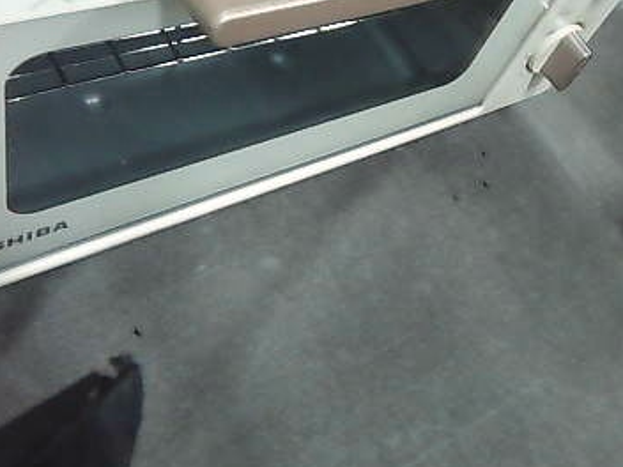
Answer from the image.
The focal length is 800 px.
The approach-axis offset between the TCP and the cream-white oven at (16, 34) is 11 cm.
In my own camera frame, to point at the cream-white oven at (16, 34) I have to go up.
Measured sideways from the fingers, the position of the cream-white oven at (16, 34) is 10 cm left.
